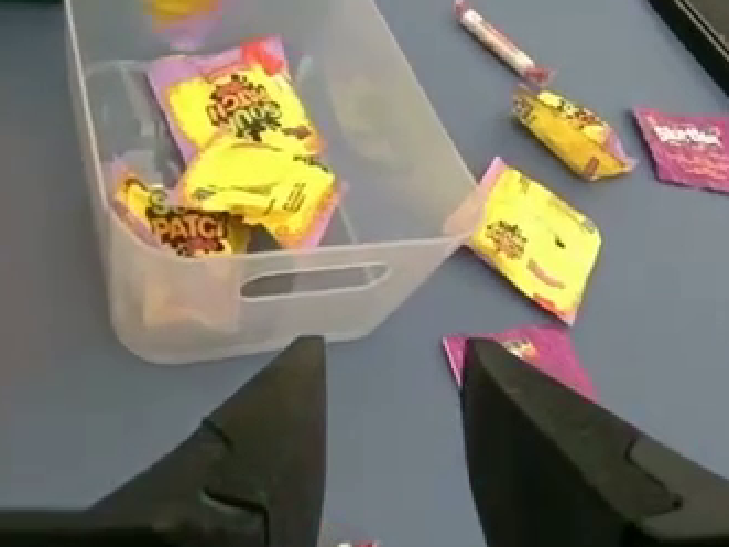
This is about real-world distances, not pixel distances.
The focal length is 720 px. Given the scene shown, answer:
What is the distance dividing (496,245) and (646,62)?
295 millimetres

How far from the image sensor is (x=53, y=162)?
31.8cm

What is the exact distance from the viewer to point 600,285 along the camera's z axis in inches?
15.59

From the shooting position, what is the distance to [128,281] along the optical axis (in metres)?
0.232

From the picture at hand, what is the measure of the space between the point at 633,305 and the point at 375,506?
19.8cm

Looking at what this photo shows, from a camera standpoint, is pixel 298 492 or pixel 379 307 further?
pixel 379 307

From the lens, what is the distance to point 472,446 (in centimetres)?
9.9

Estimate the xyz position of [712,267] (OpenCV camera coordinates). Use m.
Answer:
(0.210, -0.004, 0.441)

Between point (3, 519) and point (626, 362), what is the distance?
1.203ft

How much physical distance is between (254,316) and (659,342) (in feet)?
0.761

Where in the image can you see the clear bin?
(373,137)

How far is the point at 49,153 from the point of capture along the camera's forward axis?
1.052 ft

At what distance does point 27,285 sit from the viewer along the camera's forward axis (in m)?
0.280

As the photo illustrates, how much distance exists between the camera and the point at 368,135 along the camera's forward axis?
34.1 centimetres

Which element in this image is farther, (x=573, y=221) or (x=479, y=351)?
(x=573, y=221)

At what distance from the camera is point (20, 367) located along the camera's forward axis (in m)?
0.261

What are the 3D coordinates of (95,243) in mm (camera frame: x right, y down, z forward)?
(-116, -13, 301)

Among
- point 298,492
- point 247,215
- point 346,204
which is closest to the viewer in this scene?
point 298,492
